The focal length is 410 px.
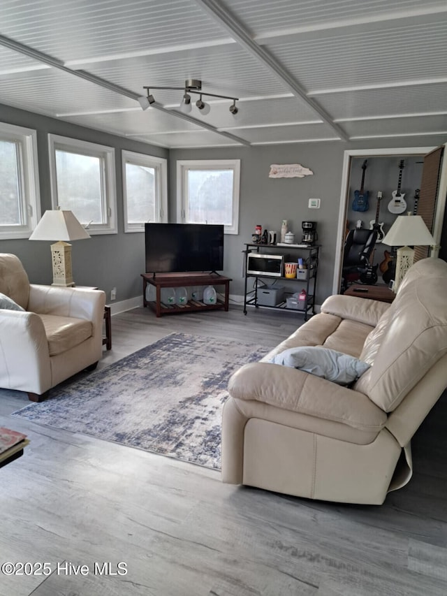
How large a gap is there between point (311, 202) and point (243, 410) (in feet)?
13.8

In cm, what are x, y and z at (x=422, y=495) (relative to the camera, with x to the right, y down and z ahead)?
(100, 99, 205)

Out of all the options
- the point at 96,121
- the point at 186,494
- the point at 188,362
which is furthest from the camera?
the point at 96,121

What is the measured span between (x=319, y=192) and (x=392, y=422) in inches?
168

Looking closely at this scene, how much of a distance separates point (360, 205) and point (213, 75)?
5199 millimetres

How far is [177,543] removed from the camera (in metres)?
1.70

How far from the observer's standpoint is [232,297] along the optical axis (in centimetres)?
626

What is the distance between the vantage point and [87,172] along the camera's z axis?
488 cm

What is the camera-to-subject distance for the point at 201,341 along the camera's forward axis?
439 centimetres

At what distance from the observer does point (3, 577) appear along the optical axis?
5.02 ft

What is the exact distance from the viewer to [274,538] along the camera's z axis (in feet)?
5.71

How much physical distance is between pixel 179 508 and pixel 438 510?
1228 mm

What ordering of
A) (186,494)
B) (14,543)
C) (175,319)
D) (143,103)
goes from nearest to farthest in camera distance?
(14,543)
(186,494)
(143,103)
(175,319)

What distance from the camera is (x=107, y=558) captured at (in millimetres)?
1618

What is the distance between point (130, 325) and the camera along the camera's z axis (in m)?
4.94

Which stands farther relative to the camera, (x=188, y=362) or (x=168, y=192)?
(x=168, y=192)

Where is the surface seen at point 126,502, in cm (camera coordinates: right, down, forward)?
(-46, 97, 193)

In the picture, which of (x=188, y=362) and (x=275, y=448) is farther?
(x=188, y=362)

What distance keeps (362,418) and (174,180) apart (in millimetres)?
5338

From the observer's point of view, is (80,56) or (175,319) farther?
(175,319)

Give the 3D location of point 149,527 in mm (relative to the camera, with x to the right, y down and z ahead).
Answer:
(-321, 999, 1781)

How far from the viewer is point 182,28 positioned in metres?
2.13

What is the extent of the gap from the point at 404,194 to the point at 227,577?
7.00m
